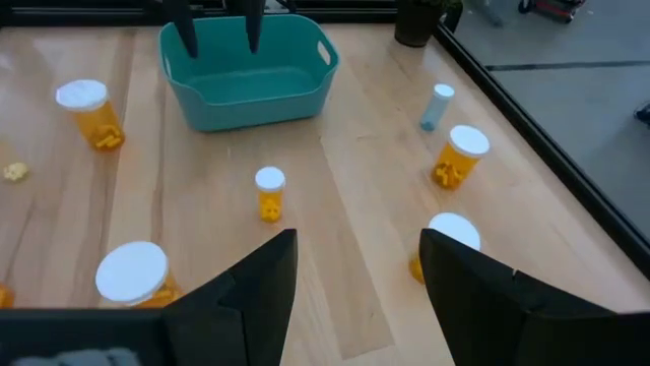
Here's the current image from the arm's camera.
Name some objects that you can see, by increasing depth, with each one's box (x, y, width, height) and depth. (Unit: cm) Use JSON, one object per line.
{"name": "orange pill bottle", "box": [95, 241, 88, 67], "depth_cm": 22.7}
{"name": "orange pill bottle", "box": [255, 167, 30, 56], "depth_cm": 29.9}
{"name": "orange pill bottle", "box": [56, 79, 69, 72], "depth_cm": 32.6}
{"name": "yellow popcorn piece", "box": [3, 163, 25, 19], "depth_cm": 33.7}
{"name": "orange pill bottle", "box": [431, 125, 59, 65], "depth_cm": 35.5}
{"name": "light blue vial", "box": [420, 83, 35, 48], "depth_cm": 42.0}
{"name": "teal plastic basket", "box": [158, 15, 181, 116], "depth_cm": 49.6}
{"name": "black plant pot", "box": [394, 0, 49, 47], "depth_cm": 56.4}

